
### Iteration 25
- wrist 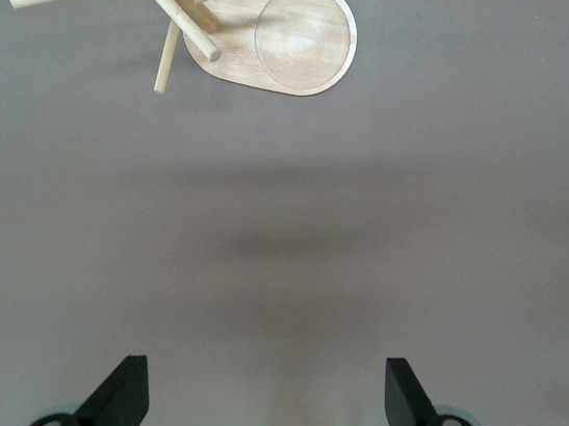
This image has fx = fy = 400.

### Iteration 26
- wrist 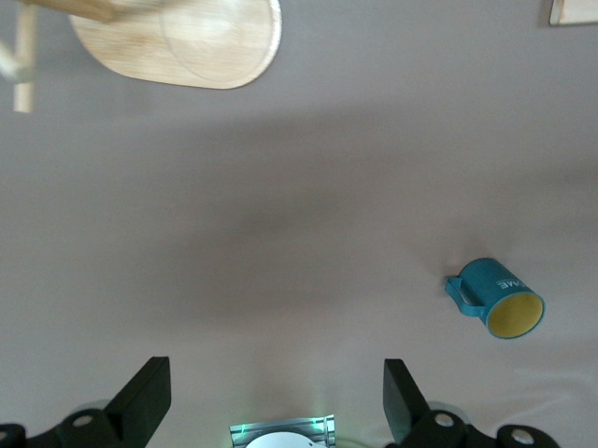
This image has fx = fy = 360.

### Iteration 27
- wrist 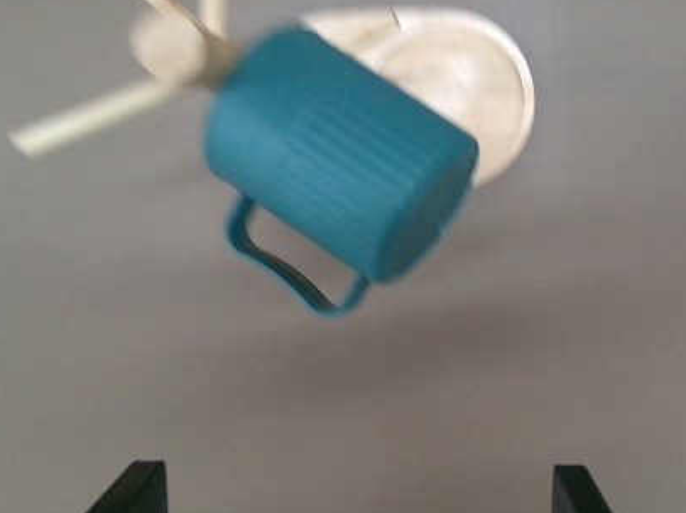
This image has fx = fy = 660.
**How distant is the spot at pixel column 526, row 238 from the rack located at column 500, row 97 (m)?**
0.115 meters.

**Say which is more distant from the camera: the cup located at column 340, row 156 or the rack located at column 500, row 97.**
The rack.

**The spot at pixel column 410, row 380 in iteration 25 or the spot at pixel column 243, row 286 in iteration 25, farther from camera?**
The spot at pixel column 243, row 286 in iteration 25.

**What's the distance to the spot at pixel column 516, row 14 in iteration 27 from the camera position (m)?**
0.487 meters.

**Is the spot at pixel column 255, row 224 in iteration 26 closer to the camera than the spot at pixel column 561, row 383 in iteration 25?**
Yep.

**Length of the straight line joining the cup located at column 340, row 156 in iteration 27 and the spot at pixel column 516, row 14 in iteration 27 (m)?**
0.312 meters.

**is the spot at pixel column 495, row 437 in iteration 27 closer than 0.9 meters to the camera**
Yep.

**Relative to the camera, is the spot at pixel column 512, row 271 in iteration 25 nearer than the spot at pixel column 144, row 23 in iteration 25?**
Nope.

